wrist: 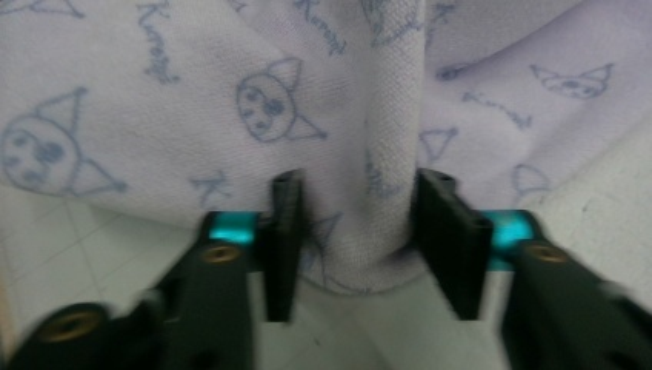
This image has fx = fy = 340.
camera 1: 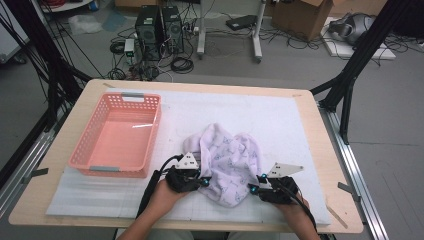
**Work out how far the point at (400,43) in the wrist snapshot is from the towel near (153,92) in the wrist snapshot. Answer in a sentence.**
The Euclidean distance from the point at (400,43) in the wrist snapshot to the towel near (153,92) in the wrist snapshot measures 6.8 cm.

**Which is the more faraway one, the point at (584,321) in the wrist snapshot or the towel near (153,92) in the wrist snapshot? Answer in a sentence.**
As for the point at (584,321) in the wrist snapshot and the towel near (153,92) in the wrist snapshot, the farther away is the towel near (153,92) in the wrist snapshot.

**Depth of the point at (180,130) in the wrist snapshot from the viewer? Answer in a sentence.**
The distance from the camera to the point at (180,130) in the wrist snapshot is 9.4 cm.

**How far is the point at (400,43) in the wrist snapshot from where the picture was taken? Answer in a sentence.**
In camera coordinates, the point at (400,43) in the wrist snapshot has a depth of 7.9 cm.

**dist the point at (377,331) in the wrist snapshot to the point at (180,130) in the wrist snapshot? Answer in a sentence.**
A straight line from the point at (377,331) in the wrist snapshot to the point at (180,130) in the wrist snapshot would be 8.1 cm long.

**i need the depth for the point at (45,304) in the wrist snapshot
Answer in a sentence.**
The z-distance from the camera to the point at (45,304) in the wrist snapshot is 10.9 cm.

